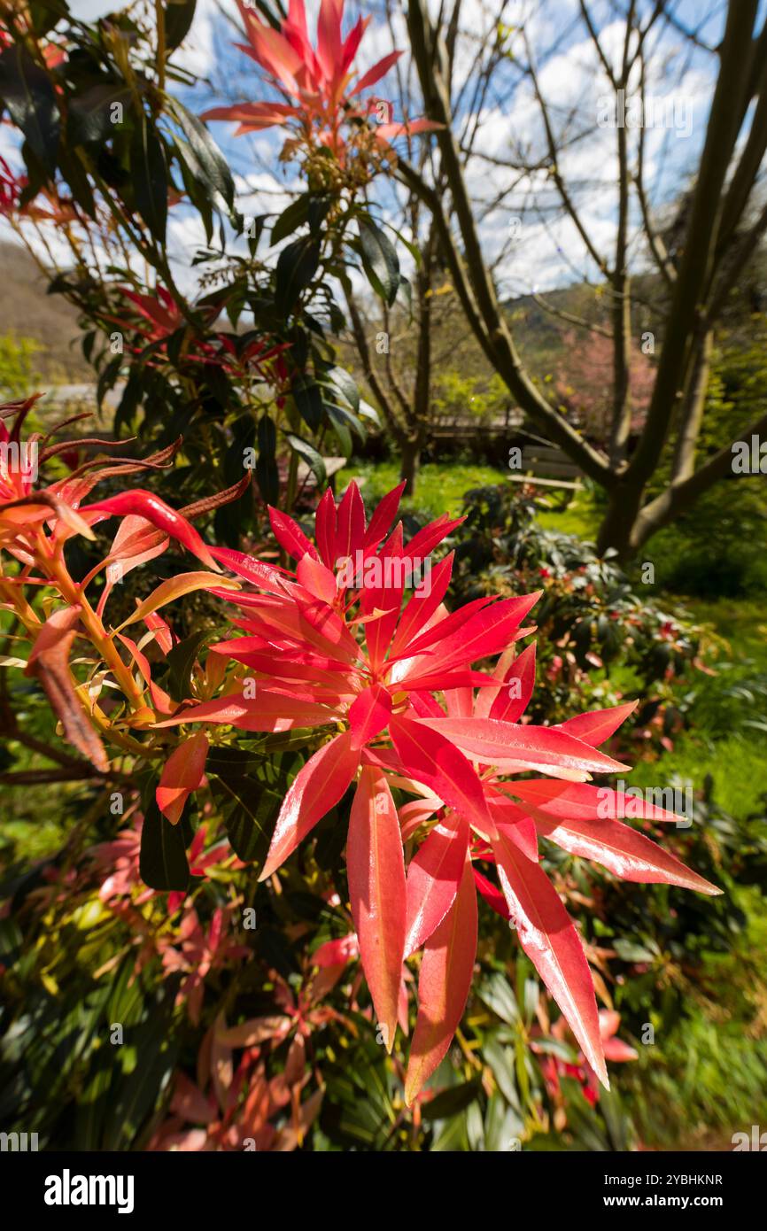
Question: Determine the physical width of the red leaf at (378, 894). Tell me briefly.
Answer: Around 1.6cm across.

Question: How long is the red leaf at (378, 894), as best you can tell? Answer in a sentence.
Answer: My estimate is 8.3cm.

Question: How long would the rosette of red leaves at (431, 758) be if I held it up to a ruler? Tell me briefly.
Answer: around 20.7cm

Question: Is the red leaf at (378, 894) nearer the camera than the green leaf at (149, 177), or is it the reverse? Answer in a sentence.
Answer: Pretty sure it's the red leaf.

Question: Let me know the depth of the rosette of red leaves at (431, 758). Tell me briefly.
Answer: About 19.0cm.

